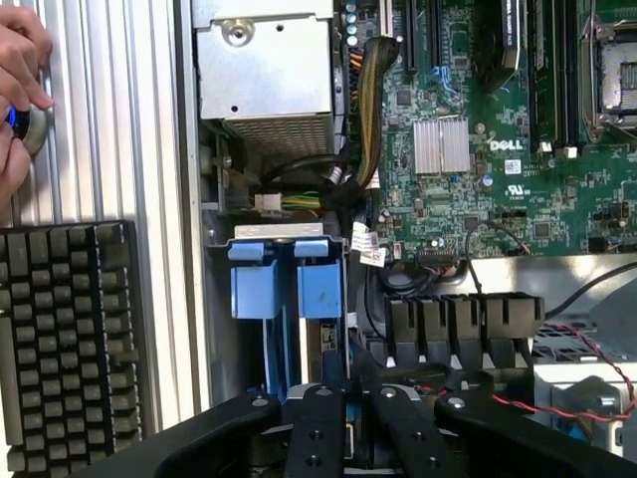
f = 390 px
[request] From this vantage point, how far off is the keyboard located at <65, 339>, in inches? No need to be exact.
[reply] About 13 inches
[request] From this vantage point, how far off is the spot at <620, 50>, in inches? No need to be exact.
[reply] About 12 inches
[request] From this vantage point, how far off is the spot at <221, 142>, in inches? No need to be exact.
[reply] About 8 inches
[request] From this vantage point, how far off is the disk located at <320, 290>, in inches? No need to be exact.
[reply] About 8 inches
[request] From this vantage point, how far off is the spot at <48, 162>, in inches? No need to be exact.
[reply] About 14 inches
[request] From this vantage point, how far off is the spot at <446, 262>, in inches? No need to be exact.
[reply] About 13 inches
